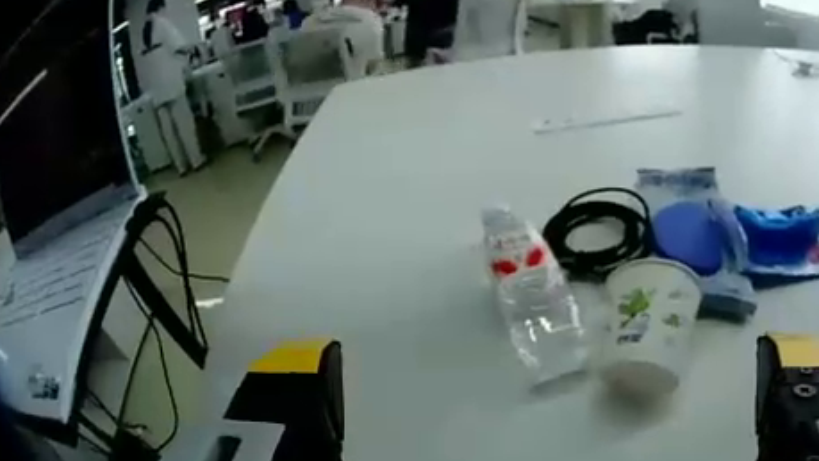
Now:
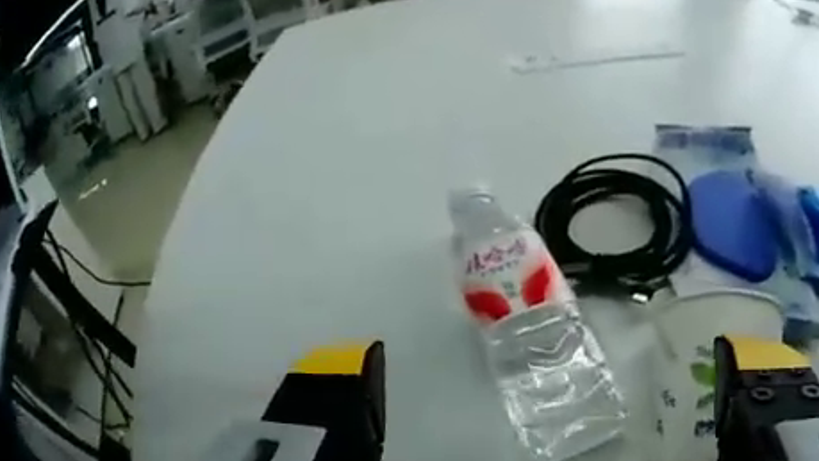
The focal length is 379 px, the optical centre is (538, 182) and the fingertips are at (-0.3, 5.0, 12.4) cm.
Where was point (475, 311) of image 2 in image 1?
[496, 273]
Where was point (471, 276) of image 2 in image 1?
[495, 252]
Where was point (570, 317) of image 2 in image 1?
[560, 285]
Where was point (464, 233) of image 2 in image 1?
[491, 231]
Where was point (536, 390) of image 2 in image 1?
[535, 331]
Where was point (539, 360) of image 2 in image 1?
[539, 313]
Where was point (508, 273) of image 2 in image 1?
[519, 250]
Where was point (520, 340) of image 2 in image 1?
[527, 299]
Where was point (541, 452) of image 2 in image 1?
[537, 372]
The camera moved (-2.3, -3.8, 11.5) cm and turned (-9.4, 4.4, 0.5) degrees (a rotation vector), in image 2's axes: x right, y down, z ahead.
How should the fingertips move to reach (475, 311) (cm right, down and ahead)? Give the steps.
Match in image 1: (496, 273)
Lens distortion: small
Corrected for the turn = (496, 273) rotated by (9.4, -4.4, -0.5) degrees = (468, 210)
Parallax in y = 210 − 311 = -101 px
Pixels from centre = 210 − 182 = 28 px
Depth = (focal length × move down − pixels from centre × move ahead) ÷ parallax = (379 × (-3.8) − 28 × 11.5) ÷ (-101) = (-1440.2 − 322) ÷ (-101) = -1762.2 ÷ (-101) = 17.4 cm
Right of the camera ≈ -3.1 cm
Down from the camera ≈ 6.2 cm
Offset = (right, down, depth) − fingertips = (-3.1, 6.2, 17.4) − (-0.3, 5.0, 12.4) = (-2.8, 1.2, 5.0) cm
Would closing now pinch that exact spot? no
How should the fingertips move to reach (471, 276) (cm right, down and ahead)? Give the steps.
Match in image 1: (495, 252)
Lens distortion: small
Corrected for the turn = (495, 252) rotated by (9.4, -4.4, -0.5) degrees = (466, 190)
Parallax in y = 190 − 276 = -86 px
Pixels from centre = 190 − 182 = 8 px
Depth = (focal length × move down − pixels from centre × move ahead) ÷ parallax = (379 × (-3.8) − 8 × 11.5) ÷ (-86) = (-1440.2 − 92) ÷ (-86) = -1532.2 ÷ (-86) = 17.8 cm
Right of the camera = (x − centre x) × depth ÷ focal length = (471 − 538) × 17.8 ÷ 379 = -3.1 cm
Down from the camera = (y − centre y) × depth ÷ focal length = (276 − 182) × 17.8 ÷ 379 = 4.4 cm
Offset = (right, down, depth) − fingertips = (-3.1, 4.4, 17.8) − (-0.3, 5.0, 12.4) = (-2.8, -0.6, 5.4) cm
Would closing now pinch that exact spot? no
